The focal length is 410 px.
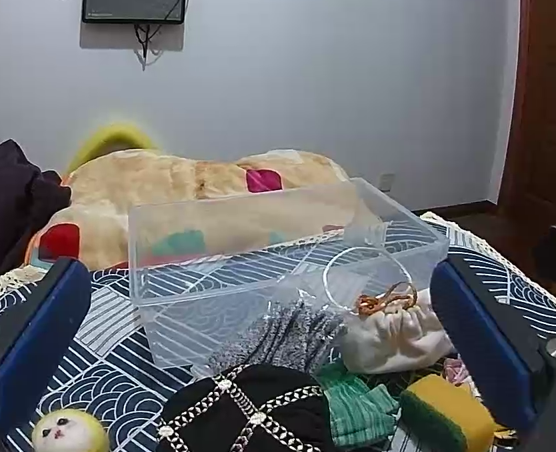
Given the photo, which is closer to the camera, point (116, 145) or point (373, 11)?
point (116, 145)

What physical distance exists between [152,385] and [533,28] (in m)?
2.517

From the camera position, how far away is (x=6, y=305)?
343 millimetres

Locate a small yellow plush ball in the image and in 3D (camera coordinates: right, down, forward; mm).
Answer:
(70,444), at (-120, 140, 201)

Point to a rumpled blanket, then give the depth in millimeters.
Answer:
(195,181), 873 millimeters

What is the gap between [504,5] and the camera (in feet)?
6.327

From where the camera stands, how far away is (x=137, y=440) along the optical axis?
24.1cm

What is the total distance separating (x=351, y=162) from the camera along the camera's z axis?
77.21 inches

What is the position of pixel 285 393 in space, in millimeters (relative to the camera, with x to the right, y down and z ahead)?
(4, 93, 212)

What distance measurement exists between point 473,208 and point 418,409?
2.450 metres

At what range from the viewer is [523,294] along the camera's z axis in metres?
0.359

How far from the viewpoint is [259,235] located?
459mm

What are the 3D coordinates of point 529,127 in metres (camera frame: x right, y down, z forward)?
(1.477, -0.503, 2.017)

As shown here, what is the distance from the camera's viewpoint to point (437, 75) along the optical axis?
194.1 cm

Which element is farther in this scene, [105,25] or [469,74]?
[469,74]

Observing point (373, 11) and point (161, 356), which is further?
point (373, 11)

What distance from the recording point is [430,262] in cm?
33.4

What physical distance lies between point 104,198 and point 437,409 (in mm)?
750

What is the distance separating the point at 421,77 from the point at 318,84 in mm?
594

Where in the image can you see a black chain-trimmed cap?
(255, 447)
